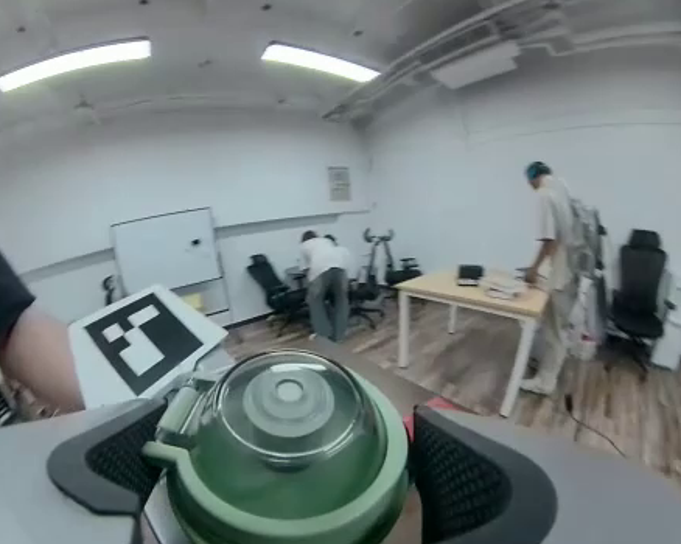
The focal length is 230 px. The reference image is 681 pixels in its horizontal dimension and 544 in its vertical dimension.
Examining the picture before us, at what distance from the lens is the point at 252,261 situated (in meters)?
3.140

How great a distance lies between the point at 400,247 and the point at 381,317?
4.536 ft

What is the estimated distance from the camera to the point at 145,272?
6.923 ft

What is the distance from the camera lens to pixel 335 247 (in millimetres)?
2403

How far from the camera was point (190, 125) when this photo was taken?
2.385 meters

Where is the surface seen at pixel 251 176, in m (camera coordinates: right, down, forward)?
(-1.182, -1.347, 2.976)

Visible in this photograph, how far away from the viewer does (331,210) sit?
151.38 inches

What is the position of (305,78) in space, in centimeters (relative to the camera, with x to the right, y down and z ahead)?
(-34.4, -261.0, 268.8)

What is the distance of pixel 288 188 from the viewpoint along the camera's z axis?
3337 millimetres

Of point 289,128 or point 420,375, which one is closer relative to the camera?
point 420,375

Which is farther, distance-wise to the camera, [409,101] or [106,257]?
[409,101]

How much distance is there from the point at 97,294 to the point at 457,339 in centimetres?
420.6

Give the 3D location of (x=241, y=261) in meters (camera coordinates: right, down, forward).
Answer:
(-1.364, -0.159, 3.069)

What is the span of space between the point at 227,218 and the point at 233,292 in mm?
1040

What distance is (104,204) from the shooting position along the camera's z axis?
1849 mm

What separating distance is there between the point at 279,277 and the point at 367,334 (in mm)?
1566

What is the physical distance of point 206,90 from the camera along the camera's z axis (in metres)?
2.267

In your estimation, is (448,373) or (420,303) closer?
(448,373)

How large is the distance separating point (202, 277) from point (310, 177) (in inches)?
86.24

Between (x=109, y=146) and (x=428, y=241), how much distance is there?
4.502 m

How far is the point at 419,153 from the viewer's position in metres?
3.378
